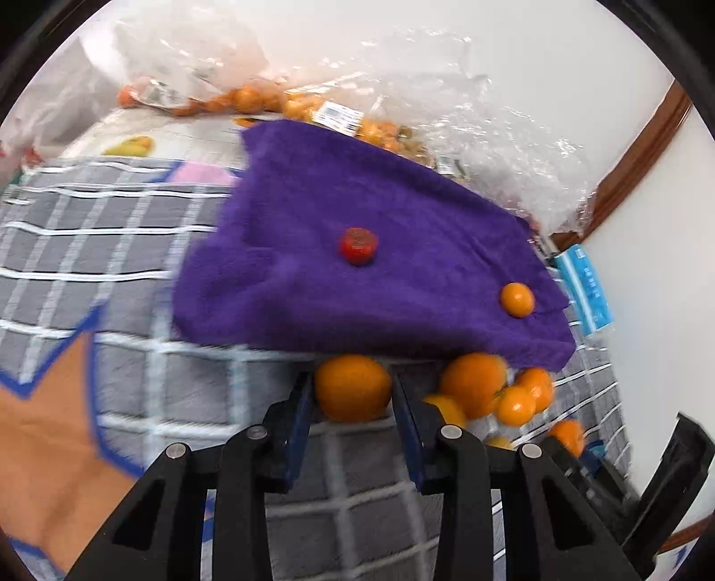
Q1. camera-to-spot at (502, 278) minus camera-to-orange at pixel (353, 387)?
A1. Around 6.4 inches

Q2. Is the spot at (230, 101) at less than 20 inches from the camera? Yes or no?
A2. Yes

Q3. Depth to the spot at (252, 215), please.
A3. Around 5.3 inches

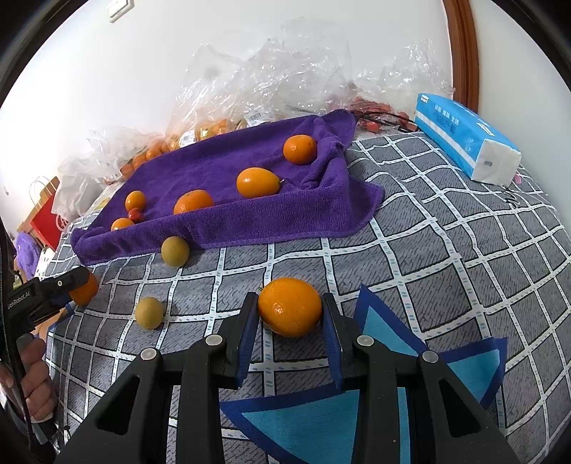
Q4. camera-to-spot at (192, 289) minus camera-to-oval orange at pixel (290, 311)?
A4. Around 2.3 inches

Q5. Is the spot at (166, 334) at less than 7 inches from the camera? Yes or no?
A5. Yes

Q6. Depth to the spot at (322, 419), please.
A6. Around 3.1 inches

